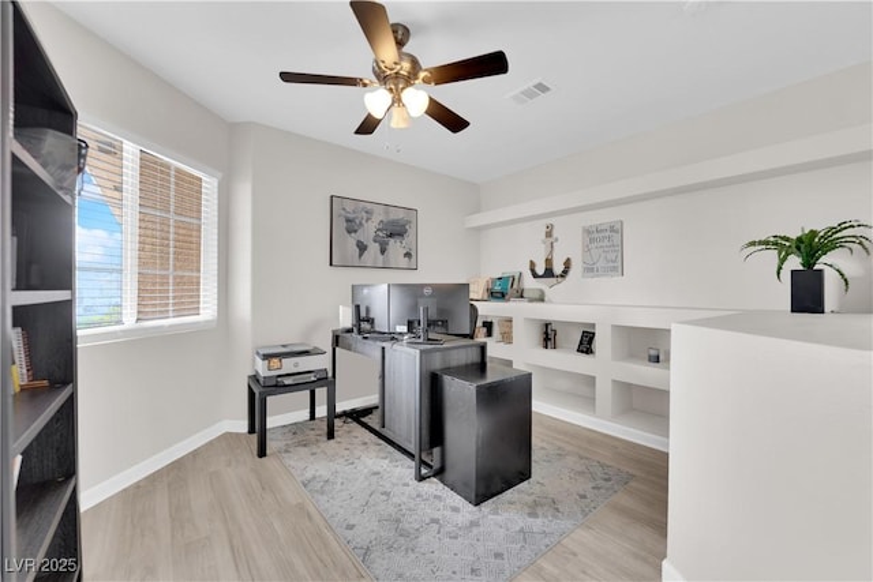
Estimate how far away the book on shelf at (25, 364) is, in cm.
127.7
